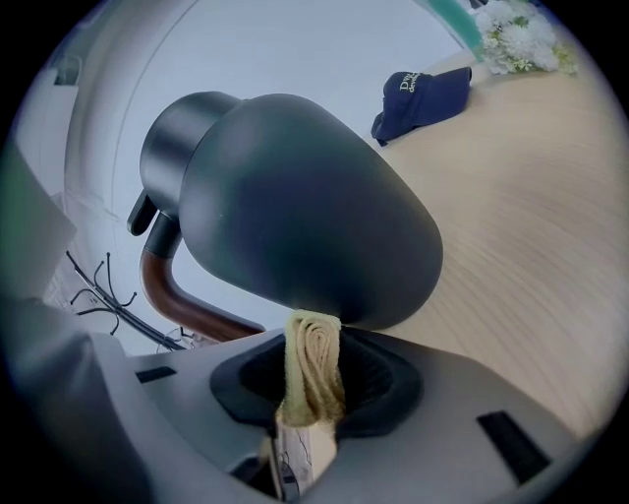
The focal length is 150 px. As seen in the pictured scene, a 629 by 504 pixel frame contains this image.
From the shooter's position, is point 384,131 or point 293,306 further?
point 384,131

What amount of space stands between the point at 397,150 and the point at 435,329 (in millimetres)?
342

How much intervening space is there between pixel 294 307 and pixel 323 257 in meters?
0.046

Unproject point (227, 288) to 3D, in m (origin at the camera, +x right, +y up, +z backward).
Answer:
(-0.692, -0.283, -1.036)

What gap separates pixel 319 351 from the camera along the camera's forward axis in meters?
0.089

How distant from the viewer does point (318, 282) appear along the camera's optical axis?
7.4 cm

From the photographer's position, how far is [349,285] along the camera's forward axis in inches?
3.05

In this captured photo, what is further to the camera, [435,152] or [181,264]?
[181,264]

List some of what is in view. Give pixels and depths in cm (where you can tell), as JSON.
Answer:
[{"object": "folded yellow cloth", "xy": [313, 379], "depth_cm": 7.9}, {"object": "round dark grey kettle", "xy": [294, 196]}]

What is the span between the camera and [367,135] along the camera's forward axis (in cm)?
57.1

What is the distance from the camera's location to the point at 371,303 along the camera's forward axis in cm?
8.7

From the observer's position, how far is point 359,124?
589 millimetres

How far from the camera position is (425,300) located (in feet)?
0.342

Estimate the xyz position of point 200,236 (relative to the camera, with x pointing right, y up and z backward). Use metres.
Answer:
(-0.056, 0.008, -0.061)

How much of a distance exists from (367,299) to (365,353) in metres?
0.031

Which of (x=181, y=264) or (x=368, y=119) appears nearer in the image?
(x=368, y=119)

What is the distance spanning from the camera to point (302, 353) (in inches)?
3.31

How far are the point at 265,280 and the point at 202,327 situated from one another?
0.227 feet
